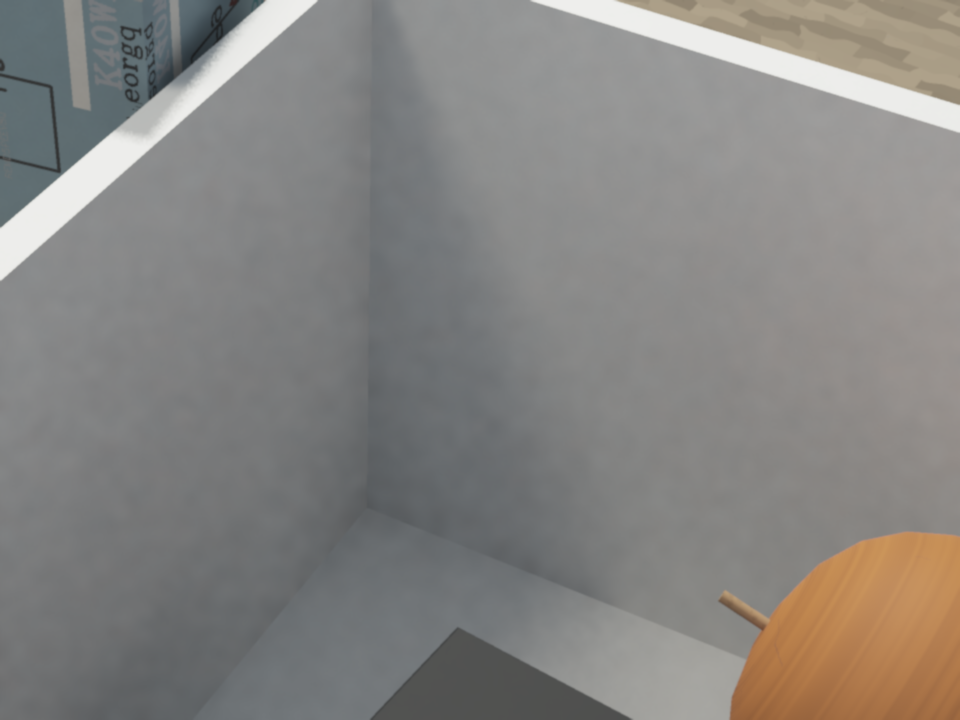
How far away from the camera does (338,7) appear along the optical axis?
19.17 inches

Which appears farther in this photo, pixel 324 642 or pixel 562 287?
pixel 324 642

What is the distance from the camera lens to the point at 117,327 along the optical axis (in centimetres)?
44.6

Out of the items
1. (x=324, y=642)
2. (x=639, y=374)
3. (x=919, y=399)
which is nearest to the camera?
(x=919, y=399)

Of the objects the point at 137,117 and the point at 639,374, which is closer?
the point at 137,117

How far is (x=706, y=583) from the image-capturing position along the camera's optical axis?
55.6cm

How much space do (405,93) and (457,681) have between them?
13.2cm

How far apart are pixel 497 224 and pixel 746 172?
6.7 cm

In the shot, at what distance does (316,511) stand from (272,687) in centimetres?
4.6

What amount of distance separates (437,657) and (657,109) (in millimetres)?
125

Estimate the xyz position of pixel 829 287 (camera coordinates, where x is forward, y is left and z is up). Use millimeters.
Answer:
(486, -75, 15)

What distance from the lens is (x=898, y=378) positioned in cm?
49.2

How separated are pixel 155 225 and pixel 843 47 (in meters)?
1.718

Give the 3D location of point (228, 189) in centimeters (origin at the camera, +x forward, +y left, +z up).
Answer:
(46.9, 5.2, 3.5)

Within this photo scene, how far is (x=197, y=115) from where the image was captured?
44.7 centimetres

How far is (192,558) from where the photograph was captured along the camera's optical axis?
0.513m

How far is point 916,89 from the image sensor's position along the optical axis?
2048 mm

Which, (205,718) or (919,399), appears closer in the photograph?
(919,399)

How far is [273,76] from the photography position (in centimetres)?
47.0

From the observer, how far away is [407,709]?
0.475 m

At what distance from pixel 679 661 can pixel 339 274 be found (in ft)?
0.422

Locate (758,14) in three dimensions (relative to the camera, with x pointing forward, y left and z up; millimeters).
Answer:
(2135, -261, 323)

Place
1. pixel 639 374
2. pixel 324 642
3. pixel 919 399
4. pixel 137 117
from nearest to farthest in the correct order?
pixel 137 117 < pixel 919 399 < pixel 639 374 < pixel 324 642
